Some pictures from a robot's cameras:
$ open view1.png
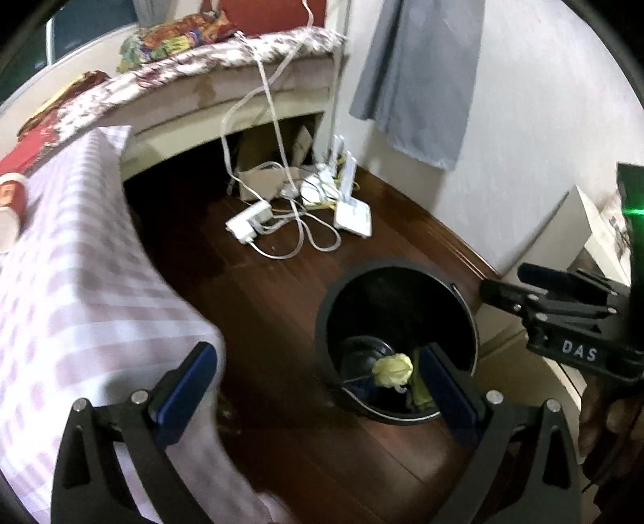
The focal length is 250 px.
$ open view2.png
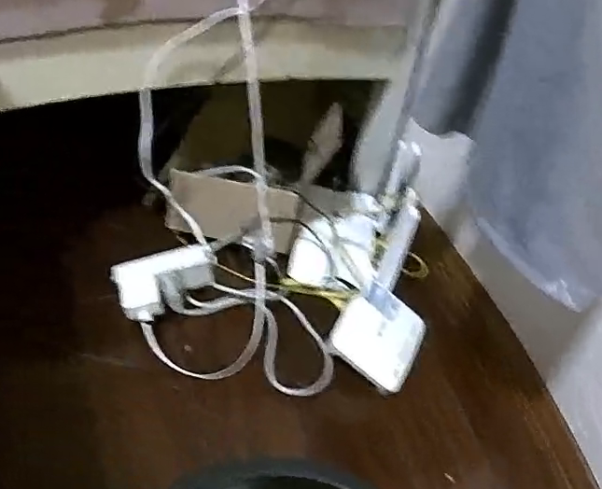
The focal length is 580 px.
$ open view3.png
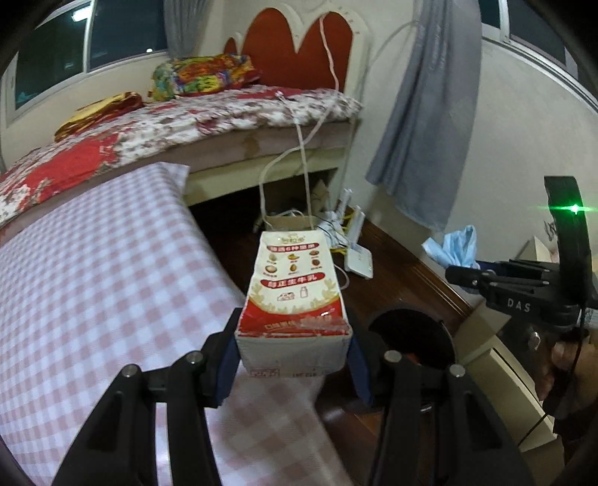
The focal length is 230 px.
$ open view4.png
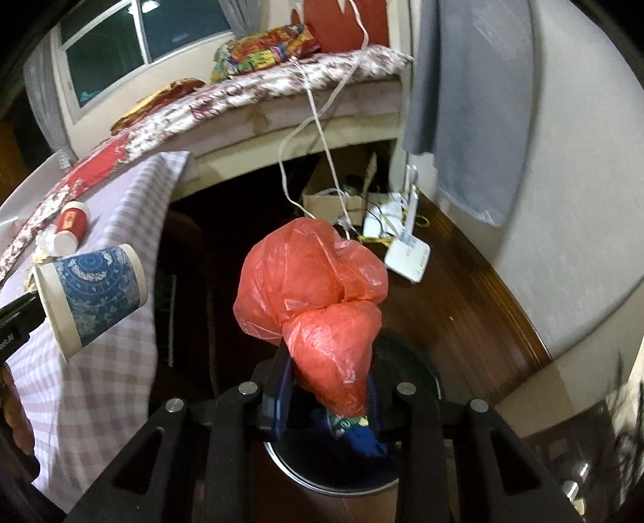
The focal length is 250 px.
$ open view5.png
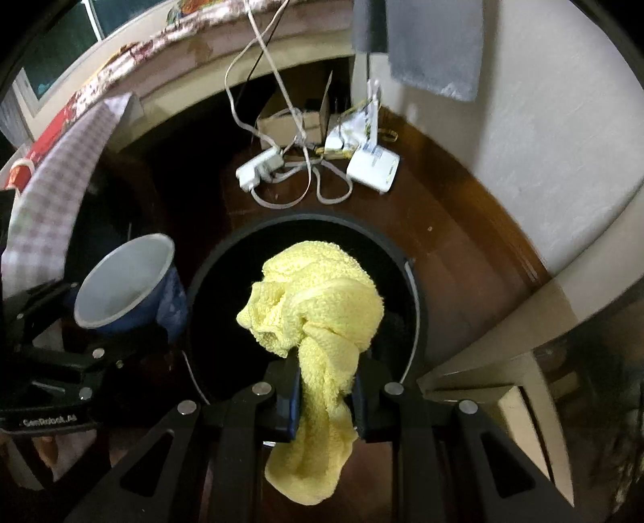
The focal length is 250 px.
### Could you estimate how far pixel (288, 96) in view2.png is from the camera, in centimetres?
Roughly 99.4 cm

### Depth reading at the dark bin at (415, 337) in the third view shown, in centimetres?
Roughly 47.0 cm

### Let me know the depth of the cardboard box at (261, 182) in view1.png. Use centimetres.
Roughly 72.1 cm

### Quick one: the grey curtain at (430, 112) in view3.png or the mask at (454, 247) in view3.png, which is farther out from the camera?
The grey curtain

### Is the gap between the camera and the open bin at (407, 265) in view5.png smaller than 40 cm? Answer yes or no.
Yes

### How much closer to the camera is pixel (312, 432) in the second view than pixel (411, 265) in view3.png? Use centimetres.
14.2 cm

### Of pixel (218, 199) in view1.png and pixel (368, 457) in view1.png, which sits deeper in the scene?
Pixel (218, 199) in view1.png

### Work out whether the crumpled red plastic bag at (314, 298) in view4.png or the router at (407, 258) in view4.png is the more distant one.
The router

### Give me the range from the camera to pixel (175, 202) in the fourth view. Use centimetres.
Roughly 61.9 cm

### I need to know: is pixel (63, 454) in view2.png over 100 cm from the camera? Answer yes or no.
No

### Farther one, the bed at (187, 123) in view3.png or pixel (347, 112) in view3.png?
Pixel (347, 112) in view3.png

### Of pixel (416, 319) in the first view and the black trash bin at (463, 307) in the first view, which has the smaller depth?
The black trash bin at (463, 307) in the first view

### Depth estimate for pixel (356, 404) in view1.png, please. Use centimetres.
Roughly 24.2 cm

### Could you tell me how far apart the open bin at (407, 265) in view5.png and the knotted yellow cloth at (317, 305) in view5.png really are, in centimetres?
Roughly 15.4 cm

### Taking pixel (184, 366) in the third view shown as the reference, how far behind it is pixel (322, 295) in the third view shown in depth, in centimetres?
Roughly 4.6 cm

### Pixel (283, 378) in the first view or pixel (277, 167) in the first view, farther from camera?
Pixel (277, 167) in the first view

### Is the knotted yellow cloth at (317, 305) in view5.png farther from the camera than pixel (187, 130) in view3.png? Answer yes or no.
No

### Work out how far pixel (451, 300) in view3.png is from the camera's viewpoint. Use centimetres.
Roughly 71.3 cm

